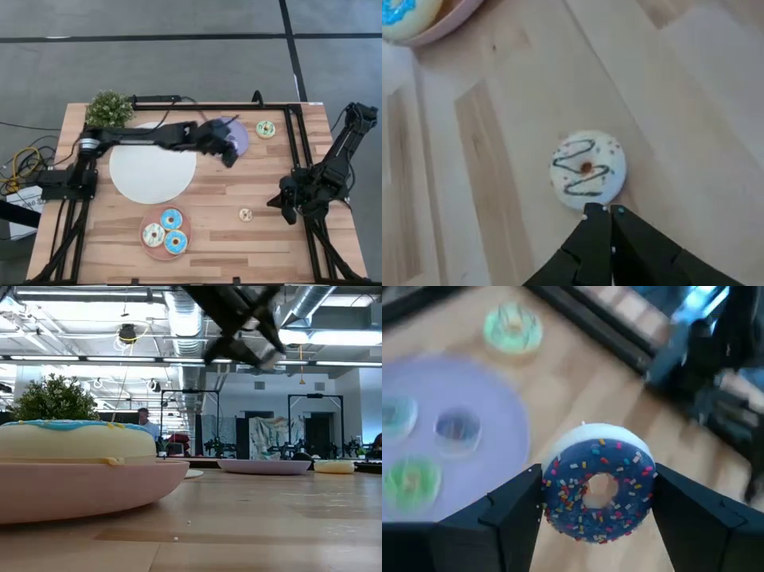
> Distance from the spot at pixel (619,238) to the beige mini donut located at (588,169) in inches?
Close to 4.8 inches.
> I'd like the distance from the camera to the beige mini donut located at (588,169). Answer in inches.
8.1 inches from the camera.
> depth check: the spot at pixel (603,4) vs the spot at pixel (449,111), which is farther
Probably the spot at pixel (449,111).
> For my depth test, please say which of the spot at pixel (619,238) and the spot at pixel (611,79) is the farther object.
The spot at pixel (611,79) is further away.
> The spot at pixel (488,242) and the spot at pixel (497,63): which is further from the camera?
The spot at pixel (497,63) is deeper.
